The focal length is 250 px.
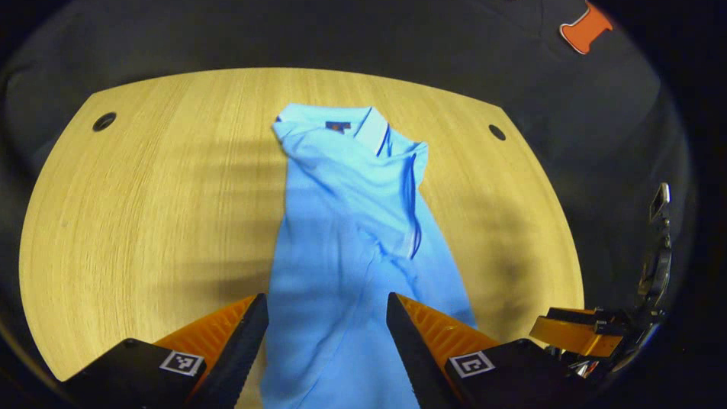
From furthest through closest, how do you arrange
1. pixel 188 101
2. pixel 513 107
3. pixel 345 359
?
pixel 513 107
pixel 188 101
pixel 345 359

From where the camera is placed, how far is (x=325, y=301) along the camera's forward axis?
0.771 ft

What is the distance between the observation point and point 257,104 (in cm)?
36.1

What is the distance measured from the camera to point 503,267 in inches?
13.27

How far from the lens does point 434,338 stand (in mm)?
96

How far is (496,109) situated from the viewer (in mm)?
633

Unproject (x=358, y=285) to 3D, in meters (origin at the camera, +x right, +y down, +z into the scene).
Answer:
(-0.003, 0.100, 0.254)

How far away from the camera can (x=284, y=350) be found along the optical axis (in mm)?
196

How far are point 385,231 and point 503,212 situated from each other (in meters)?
0.25

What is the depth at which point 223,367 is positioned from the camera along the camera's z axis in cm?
6.2

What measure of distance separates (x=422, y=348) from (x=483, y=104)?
0.74m

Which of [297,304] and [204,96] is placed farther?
[204,96]

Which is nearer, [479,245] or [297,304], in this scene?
[297,304]

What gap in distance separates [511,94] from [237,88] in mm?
728

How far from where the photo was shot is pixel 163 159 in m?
0.26

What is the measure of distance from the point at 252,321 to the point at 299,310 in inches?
4.92

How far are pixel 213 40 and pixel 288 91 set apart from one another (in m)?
0.20

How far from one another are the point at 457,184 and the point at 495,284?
19.4 centimetres

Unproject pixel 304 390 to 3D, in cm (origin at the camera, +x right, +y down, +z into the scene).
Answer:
(-5.1, 21.6, 17.5)

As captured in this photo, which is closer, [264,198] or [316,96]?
[264,198]

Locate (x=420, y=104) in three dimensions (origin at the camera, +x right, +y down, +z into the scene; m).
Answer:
(0.134, -0.251, 0.493)

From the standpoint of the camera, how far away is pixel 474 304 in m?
0.29

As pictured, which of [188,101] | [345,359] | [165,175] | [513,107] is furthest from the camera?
[513,107]
